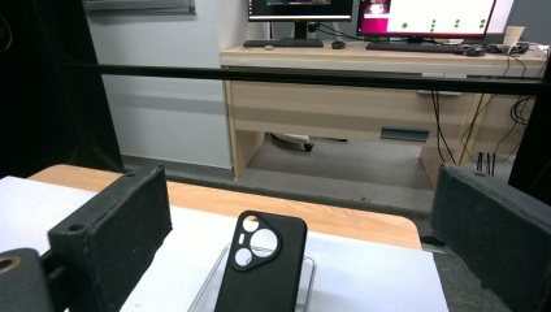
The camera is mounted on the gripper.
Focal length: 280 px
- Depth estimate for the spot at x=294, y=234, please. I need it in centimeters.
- ~29.4 cm
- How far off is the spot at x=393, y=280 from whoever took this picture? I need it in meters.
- ~0.351 m
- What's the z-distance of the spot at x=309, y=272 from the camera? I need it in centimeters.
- ~28.2 cm
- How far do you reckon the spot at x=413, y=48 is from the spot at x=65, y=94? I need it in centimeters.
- ~169.3 cm
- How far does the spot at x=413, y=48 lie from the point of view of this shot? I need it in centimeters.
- ~135.5 cm
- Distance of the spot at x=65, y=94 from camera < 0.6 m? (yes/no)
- no
